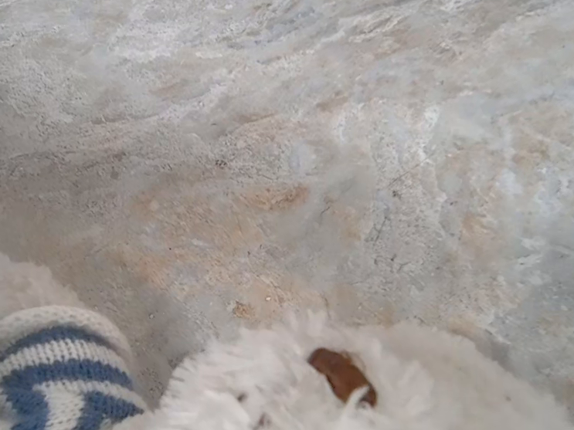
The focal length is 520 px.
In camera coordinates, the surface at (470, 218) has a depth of 0.240 m.
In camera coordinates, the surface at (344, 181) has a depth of 0.261 m.
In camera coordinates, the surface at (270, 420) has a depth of 0.092 m.
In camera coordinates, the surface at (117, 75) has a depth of 0.334 m.
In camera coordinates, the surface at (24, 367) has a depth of 0.137 m.
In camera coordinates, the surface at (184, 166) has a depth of 0.279 m.
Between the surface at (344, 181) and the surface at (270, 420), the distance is 0.178 m.
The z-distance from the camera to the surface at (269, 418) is 0.092 m.
